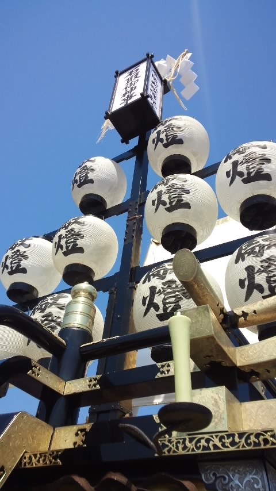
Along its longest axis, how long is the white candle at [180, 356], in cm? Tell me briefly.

The object referred to as the white candle at [180, 356] is roughly 19.8 centimetres long.

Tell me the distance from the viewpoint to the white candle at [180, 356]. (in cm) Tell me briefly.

From where the picture was taken, the white candle at [180, 356] is about 131.8 centimetres away.

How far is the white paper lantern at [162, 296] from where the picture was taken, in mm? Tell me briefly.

The depth of the white paper lantern at [162, 296] is 2169 millimetres.

